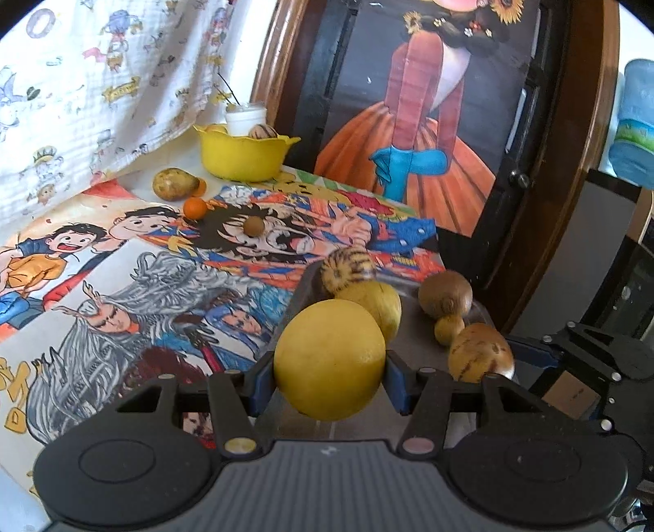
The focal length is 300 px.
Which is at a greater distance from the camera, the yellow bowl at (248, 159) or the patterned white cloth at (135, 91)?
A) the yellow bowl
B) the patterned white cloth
A) the yellow bowl
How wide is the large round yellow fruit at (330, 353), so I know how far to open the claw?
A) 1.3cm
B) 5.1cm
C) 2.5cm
B) 5.1cm
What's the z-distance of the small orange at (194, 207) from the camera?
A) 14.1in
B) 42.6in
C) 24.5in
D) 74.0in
A) 14.1in
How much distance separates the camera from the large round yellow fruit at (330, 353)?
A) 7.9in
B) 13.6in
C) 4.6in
C) 4.6in
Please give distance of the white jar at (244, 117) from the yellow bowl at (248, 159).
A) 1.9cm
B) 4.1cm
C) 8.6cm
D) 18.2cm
C) 8.6cm
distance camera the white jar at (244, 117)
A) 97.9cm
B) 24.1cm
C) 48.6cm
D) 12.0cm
C) 48.6cm
